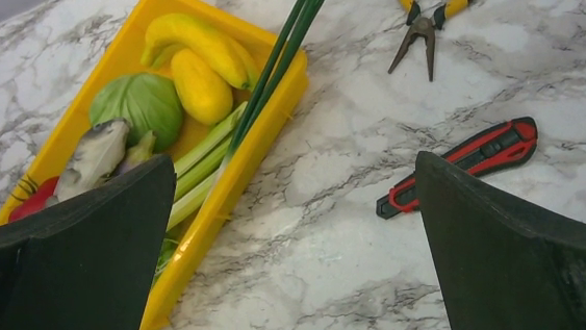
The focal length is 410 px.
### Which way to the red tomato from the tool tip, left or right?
left

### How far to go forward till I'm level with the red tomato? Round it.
around 13cm

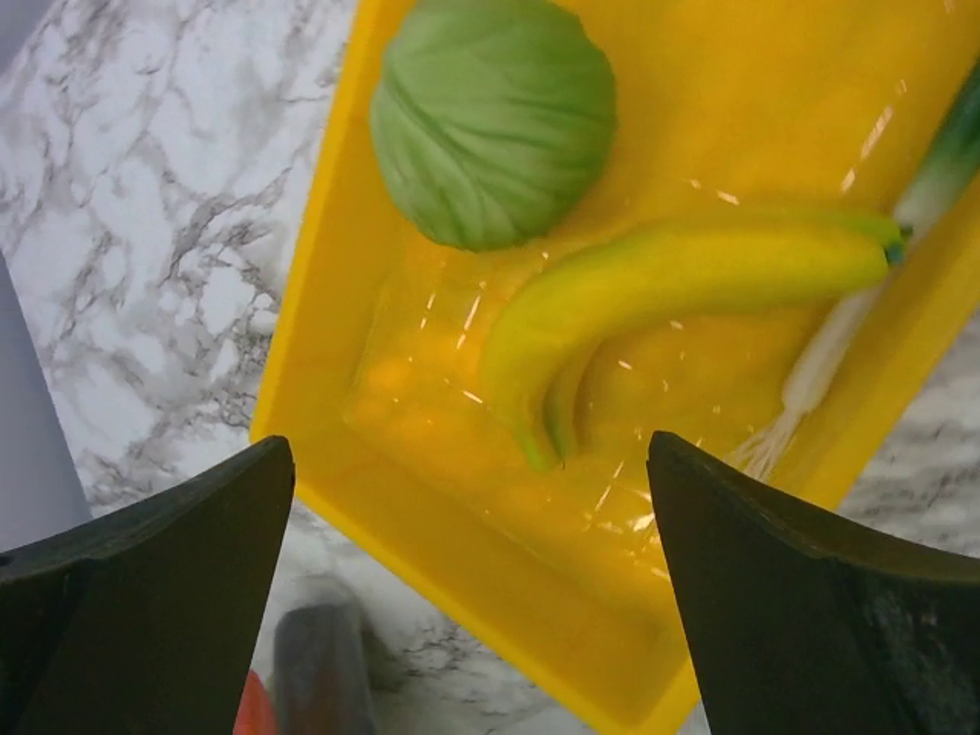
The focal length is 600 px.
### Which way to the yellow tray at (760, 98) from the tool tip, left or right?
right

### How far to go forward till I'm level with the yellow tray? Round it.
around 15cm

